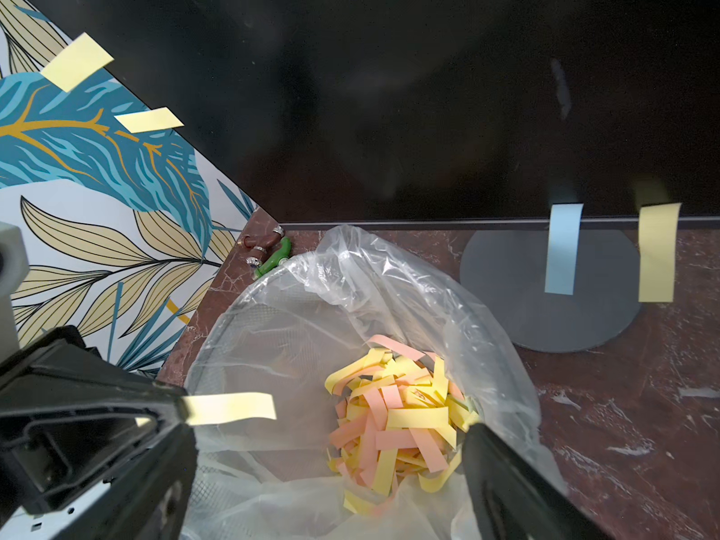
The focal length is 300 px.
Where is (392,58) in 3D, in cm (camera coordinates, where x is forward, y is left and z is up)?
(16.8, -1.7, 10.9)

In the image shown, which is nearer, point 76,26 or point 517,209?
point 76,26

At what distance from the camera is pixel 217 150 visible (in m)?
0.274

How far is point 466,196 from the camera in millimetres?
269

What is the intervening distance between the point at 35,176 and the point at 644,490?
2.799 feet

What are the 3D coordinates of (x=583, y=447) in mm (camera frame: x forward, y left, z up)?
(353, -234, -175)

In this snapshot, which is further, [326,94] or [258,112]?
[258,112]

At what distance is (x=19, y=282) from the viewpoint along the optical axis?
0.440 ft

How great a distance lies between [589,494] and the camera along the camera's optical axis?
336 mm

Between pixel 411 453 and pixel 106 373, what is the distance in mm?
313

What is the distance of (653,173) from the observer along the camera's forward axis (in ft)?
0.699

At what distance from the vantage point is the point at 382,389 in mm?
373

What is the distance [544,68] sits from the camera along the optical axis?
0.532 ft

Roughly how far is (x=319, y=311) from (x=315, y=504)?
148 mm

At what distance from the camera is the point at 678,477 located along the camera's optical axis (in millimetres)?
323

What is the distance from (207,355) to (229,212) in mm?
573

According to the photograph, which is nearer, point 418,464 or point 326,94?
point 326,94
